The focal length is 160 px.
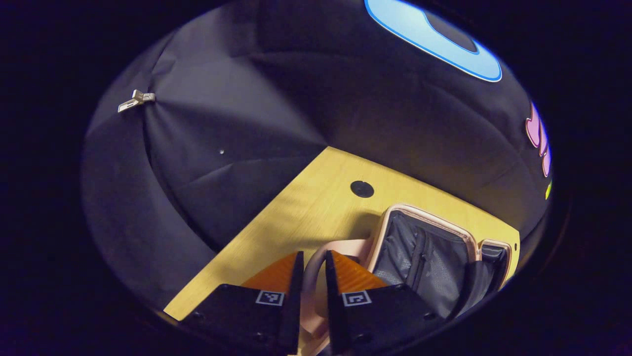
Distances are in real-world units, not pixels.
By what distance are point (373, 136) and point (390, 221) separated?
23.5 cm

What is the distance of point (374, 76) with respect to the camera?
0.682 ft

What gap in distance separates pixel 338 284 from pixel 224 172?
40.9cm

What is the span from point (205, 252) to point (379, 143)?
603mm

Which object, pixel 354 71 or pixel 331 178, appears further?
pixel 331 178

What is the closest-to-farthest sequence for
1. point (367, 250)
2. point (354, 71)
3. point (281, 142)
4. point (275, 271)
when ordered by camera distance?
1. point (275, 271)
2. point (367, 250)
3. point (354, 71)
4. point (281, 142)

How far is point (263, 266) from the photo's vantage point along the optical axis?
176 millimetres

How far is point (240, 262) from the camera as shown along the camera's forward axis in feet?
0.56

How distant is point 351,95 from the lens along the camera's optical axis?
0.27m

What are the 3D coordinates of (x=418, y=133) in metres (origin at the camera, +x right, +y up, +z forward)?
(0.219, 0.115, 0.270)

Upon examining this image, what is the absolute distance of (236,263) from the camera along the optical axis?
0.17m

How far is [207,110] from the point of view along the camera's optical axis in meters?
0.25

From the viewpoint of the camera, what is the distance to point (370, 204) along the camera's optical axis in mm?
298

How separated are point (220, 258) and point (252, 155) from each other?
12.25 inches

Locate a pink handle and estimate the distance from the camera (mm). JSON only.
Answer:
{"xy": [312, 269], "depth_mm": 116}

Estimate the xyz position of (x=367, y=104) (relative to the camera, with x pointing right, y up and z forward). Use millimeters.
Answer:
(105, 177, 272)

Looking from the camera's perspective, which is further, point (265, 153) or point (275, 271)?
point (265, 153)

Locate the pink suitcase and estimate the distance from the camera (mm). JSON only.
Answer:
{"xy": [424, 222], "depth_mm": 201}

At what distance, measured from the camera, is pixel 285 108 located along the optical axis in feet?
1.11
